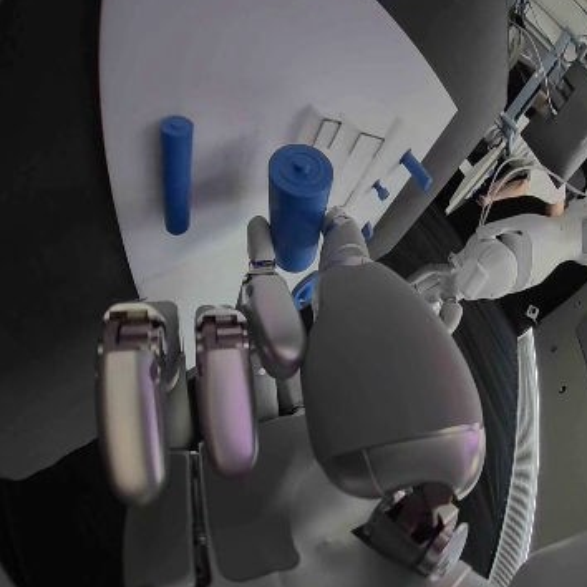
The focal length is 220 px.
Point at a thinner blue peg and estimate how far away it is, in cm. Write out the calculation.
Pixel: (176, 173)
Edges: (176, 116), (176, 234)
Apparent size = 234 - 116 = 118 px
True size: about 5.0 cm
Depth = focal length * true size / apparent size = 220 * 5.0 / 118 = 9.3 cm
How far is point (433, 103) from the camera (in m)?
0.207
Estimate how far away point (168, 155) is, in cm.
7.8
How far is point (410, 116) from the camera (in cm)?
20.2
